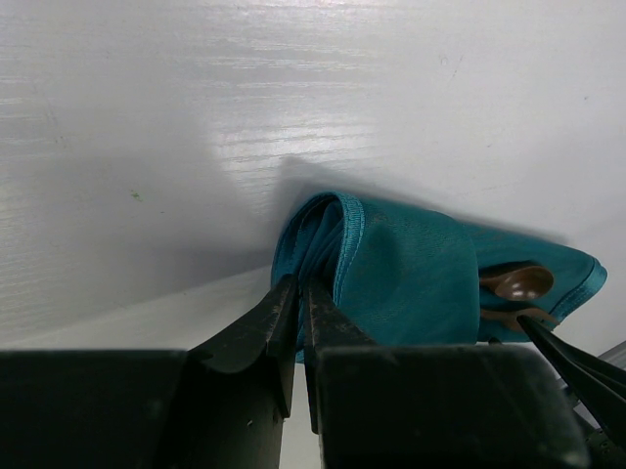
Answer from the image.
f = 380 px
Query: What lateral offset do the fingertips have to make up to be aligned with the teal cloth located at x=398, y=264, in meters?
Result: To line the gripper up with the teal cloth located at x=398, y=264, it needs to move 0.042 m right.
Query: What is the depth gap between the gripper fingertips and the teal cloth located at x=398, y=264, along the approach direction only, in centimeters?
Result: Only counting the approach direction, the teal cloth located at x=398, y=264 is forward of the fingertip plane by 1.4 cm.
